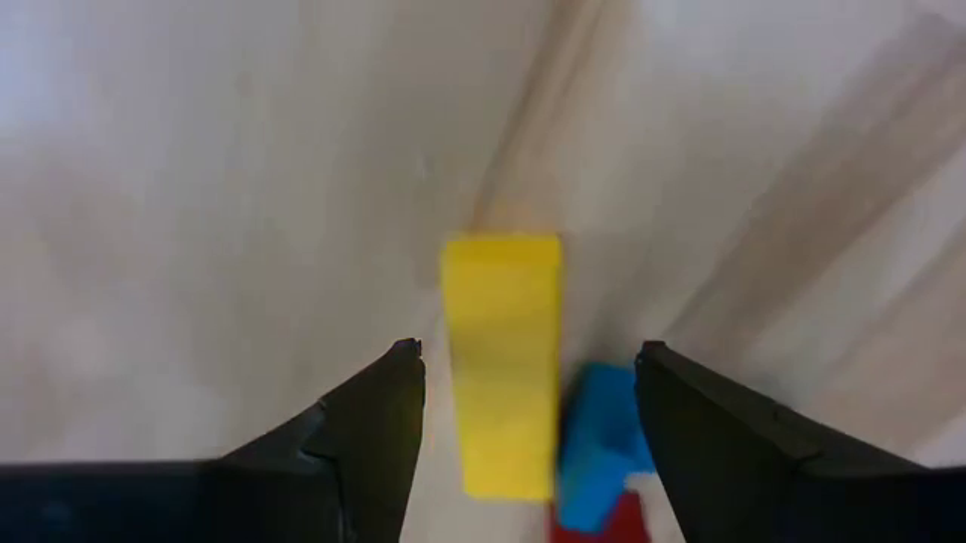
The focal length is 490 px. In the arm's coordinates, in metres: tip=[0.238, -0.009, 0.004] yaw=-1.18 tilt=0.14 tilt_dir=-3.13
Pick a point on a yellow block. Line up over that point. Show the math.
Yellow block: pixel (501, 269)
Where the gripper would land: (531, 359)
Offset right in the picture ≈ -0.007 m
Offset up in the picture ≈ 0.022 m
Picture right, in the arm's axes = (cos(yaw), sin(yaw)) = (cos(-1.18), sin(-1.18)) = (0.381, -0.925)
Picture up, in the arm's axes = (-sin(yaw), cos(yaw)) = (0.925, 0.381)
Move = offset right · picture right + offset up · picture up = -0.007 · (0.381, -0.925) + 0.022 · (0.925, 0.381) = (0.018, 0.015) m
New position = tip + move = (0.238, -0.009) + (0.018, 0.015) = (0.256, 0.006) m
Distance to move = √(0.018² + 0.015²) = 0.023 m
Lined up before moving (within 0.02 m)? 0.023 ≥ 0.02, so no
